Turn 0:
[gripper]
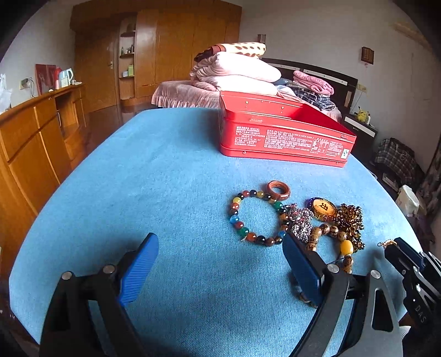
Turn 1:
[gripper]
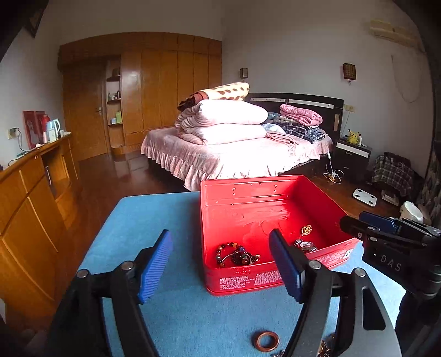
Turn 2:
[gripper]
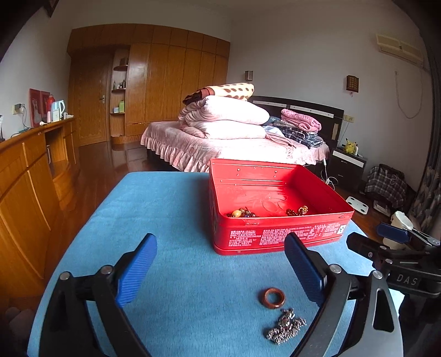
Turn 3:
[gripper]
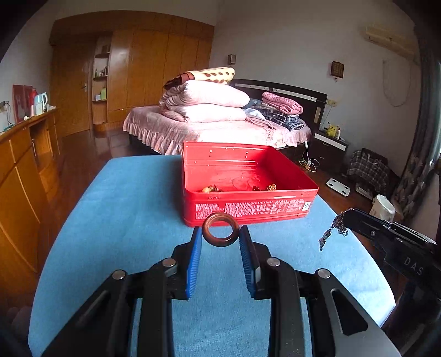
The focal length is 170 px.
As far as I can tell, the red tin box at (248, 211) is 26.8 cm from the camera.
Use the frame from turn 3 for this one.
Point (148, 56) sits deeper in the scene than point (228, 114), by 102.2 cm.
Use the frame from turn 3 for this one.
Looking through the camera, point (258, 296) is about 6.8 cm away.
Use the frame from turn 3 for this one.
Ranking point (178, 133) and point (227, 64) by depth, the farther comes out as point (227, 64).
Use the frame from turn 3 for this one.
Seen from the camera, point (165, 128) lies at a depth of 120.7 cm.
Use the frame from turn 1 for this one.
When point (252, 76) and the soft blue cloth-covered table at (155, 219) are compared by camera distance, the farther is point (252, 76).
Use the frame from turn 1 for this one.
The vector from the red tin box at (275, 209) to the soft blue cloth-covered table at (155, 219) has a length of 27.4 cm.
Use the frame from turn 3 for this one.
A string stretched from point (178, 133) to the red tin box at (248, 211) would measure 95.5 cm.
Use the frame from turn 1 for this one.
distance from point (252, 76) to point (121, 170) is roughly 291.9 cm
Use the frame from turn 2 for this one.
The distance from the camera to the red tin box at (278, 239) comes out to 22.4 cm.
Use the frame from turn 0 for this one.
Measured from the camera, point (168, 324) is 7.9 cm away.
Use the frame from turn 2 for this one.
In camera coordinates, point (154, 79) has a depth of 262.7 cm.
